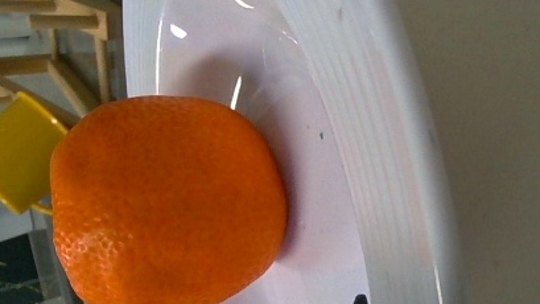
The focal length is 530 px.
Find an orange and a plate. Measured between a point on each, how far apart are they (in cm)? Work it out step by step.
Orange: pixel (170, 198), depth ≈ 13.9 cm
Plate: pixel (259, 9), depth ≈ 14.3 cm
Offset in the image plane ≈ 5.6 cm
Depth offset = 14.3 - 13.9 = 0.4 cm
Straight-line distance = √(offset in the image plane² + depth offset²) = √(5.6² + 0.4²) = 5.6 cm
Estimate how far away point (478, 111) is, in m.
0.110
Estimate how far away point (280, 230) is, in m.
0.164
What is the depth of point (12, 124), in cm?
39.0
